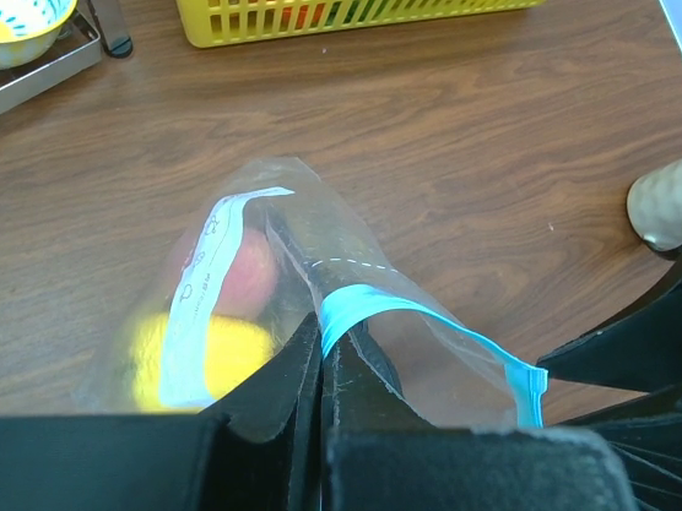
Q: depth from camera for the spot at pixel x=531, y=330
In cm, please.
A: About 44.9 cm
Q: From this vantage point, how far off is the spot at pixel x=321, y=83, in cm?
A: About 44.1 cm
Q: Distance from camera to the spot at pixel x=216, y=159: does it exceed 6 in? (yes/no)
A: Yes
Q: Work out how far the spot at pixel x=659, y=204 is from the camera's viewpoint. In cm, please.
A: About 46.0 cm
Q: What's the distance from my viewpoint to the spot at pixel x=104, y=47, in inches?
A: About 15.3 in
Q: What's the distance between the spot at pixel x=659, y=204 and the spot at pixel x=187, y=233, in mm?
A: About 447 mm
